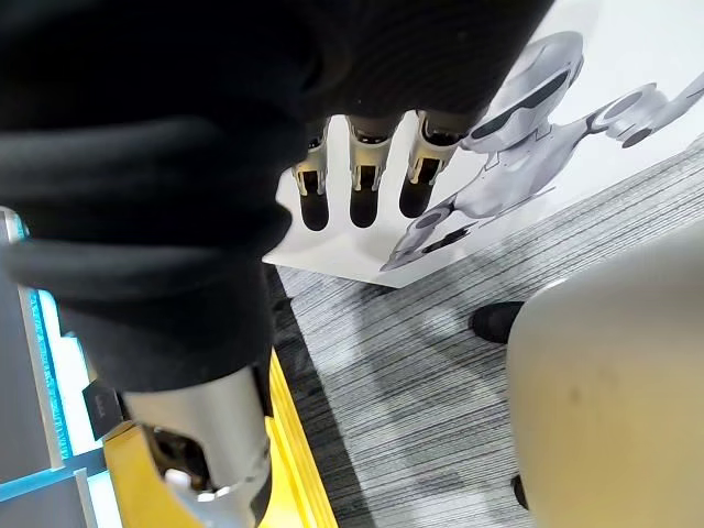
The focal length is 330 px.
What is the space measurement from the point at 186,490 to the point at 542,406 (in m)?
0.121

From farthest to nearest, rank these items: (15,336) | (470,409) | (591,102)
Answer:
(15,336) → (470,409) → (591,102)

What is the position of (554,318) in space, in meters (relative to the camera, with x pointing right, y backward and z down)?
(0.080, -0.123, 0.016)

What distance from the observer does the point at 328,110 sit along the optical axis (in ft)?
0.213

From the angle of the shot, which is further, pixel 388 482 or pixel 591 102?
pixel 388 482

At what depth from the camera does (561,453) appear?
11.5 centimetres

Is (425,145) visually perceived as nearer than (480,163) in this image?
Yes

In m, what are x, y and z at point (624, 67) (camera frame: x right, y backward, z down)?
(0.170, -0.193, -0.125)

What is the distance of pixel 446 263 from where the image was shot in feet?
1.781

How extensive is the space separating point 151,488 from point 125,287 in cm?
68.0

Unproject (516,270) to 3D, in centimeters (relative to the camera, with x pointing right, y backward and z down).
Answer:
(27.4, -51.6, -0.9)

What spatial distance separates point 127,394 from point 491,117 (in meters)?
0.215

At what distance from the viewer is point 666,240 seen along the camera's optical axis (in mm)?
97

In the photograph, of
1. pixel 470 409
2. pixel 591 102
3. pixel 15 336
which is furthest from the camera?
pixel 15 336

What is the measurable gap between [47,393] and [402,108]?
1.160 metres

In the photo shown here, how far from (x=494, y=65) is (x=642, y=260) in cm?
8.0

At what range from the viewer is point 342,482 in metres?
0.628

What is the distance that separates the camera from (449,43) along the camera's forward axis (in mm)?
56

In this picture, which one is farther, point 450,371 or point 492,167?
point 450,371

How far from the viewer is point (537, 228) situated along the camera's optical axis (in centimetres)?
50.7

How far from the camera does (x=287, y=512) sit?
44.6 centimetres

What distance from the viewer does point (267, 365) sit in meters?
0.074

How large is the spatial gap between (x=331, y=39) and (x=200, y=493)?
0.092 meters
